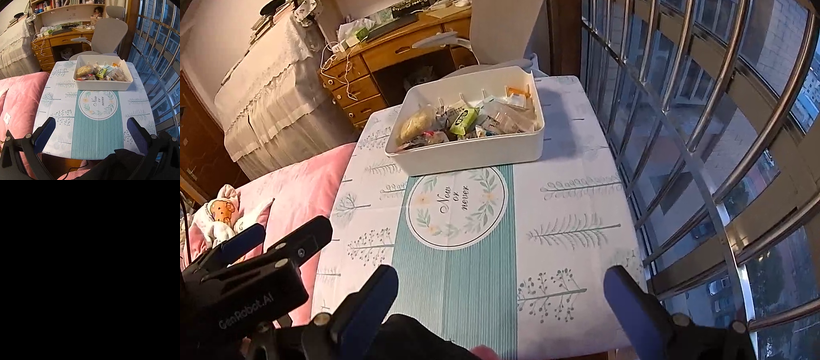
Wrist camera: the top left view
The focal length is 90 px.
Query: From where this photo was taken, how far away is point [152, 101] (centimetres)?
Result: 56.5
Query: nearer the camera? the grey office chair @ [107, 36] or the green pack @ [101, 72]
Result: green pack
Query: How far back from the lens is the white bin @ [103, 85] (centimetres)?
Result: 43.1
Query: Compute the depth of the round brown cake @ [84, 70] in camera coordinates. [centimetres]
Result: 44.3
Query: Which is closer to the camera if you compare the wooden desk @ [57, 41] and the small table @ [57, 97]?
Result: small table
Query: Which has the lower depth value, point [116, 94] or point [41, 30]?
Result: point [116, 94]
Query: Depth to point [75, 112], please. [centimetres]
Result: 40.1
